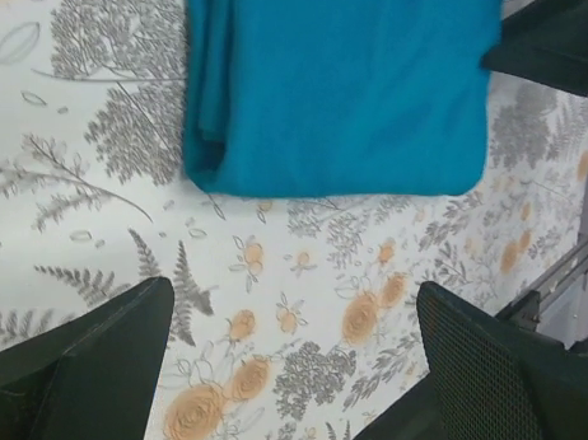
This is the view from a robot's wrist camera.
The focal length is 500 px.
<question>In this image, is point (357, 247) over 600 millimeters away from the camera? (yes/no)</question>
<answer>no</answer>
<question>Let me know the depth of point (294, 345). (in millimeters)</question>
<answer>around 329 millimeters</answer>
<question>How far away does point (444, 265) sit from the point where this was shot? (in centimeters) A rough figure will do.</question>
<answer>around 45 centimeters</answer>
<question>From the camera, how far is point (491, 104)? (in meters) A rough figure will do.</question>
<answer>around 0.45 meters</answer>
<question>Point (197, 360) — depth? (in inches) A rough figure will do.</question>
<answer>around 11 inches</answer>
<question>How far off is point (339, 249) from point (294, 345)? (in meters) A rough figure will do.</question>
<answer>around 0.07 meters</answer>
